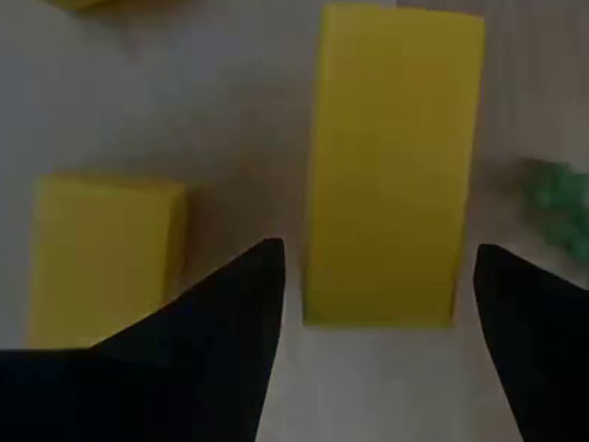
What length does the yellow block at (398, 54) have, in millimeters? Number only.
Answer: 57
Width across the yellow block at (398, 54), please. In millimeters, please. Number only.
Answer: 29
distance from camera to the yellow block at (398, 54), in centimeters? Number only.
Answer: 8.1
